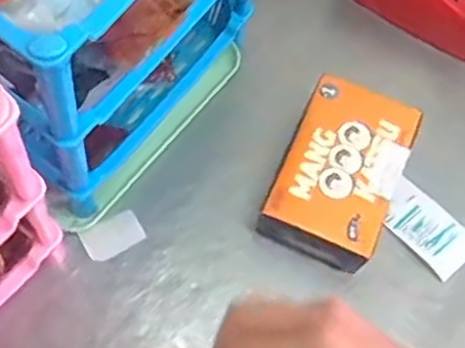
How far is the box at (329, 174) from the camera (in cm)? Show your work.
Edges: (376, 92), (307, 255)
Real size ≈ 18.6 cm
Apparent size = √((376 - 307)² + (255 - 92)²) = 177 px
Focal length ≈ 680 px
Depth = focal length · real size / apparent size = 680 · 18.6 / 177 = 71.5 cm
